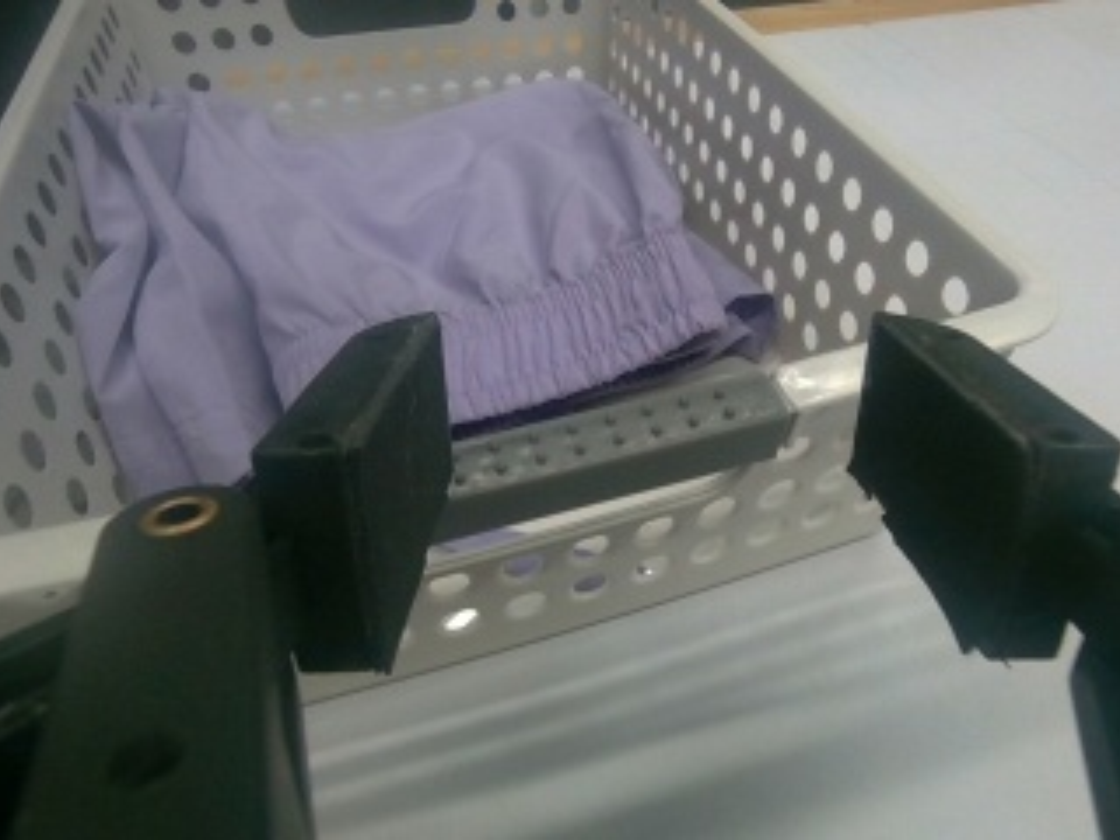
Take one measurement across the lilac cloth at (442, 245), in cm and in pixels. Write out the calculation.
Real size ≈ 16.7 cm
Edge pixels: (78, 306), (682, 206)
Size in pixels = √((682 - 78)² + (306 - 206)²) = 612 px
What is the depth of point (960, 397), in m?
0.086
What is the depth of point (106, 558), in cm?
6.8
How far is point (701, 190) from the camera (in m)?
0.289
